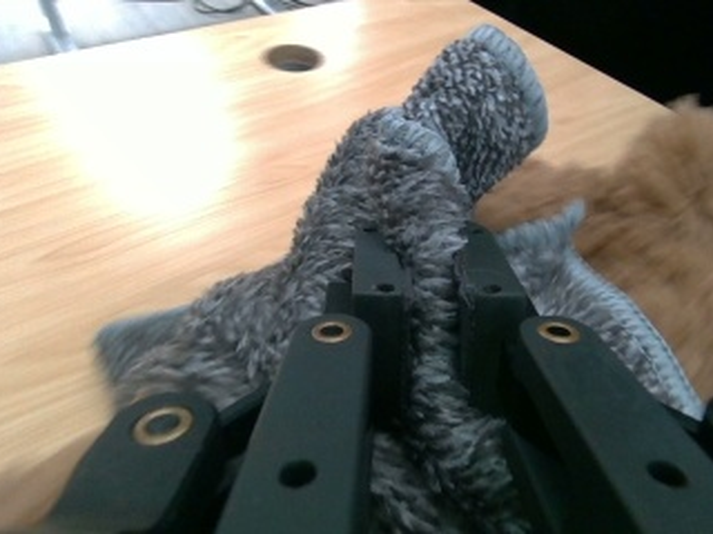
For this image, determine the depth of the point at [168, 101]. 36.1 centimeters
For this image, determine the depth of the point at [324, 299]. 10.2 centimeters
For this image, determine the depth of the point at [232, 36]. 43.9 centimeters
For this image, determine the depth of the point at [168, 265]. 25.9 centimeters
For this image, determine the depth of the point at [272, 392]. 6.3 centimeters
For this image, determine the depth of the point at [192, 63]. 40.1 centimeters
